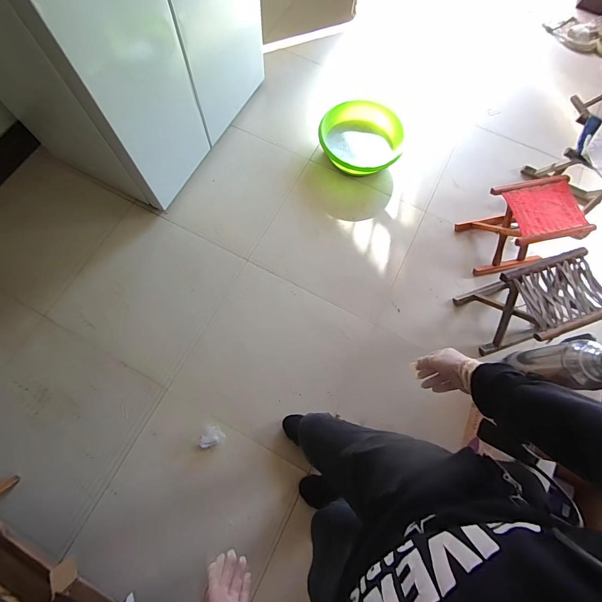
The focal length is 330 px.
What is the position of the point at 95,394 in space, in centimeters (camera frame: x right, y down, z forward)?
(-82.0, 36.5, 133.0)

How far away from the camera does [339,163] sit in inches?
59.98

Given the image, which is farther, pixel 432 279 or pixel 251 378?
pixel 432 279

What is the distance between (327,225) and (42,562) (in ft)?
5.262

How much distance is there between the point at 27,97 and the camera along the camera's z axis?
1290mm

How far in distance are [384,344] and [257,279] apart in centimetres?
59.8

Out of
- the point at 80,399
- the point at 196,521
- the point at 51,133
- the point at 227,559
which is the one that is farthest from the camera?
the point at 51,133

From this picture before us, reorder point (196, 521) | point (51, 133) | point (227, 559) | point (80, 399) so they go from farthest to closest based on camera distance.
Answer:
point (51, 133) > point (80, 399) > point (196, 521) > point (227, 559)

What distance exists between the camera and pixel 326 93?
77.21 inches

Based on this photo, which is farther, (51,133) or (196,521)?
(51,133)

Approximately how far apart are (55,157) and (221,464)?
1.651 m

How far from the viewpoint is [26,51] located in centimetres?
117.6

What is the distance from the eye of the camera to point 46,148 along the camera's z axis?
5.035 ft

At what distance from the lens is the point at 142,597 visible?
1097mm

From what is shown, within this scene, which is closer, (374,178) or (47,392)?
(47,392)

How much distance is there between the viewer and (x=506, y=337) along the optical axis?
141.6cm

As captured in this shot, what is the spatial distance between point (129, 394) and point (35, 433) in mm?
352

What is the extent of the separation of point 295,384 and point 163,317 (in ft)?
1.978

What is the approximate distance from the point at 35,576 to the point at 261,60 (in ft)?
7.403

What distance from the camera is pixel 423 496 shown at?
45.8 centimetres

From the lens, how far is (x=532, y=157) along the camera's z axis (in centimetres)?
172.8

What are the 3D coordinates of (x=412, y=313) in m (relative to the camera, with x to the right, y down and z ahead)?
(0.468, 0.041, 1.442)

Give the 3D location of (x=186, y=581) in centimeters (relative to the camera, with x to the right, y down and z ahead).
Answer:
(-36.5, 88.0, 111.5)
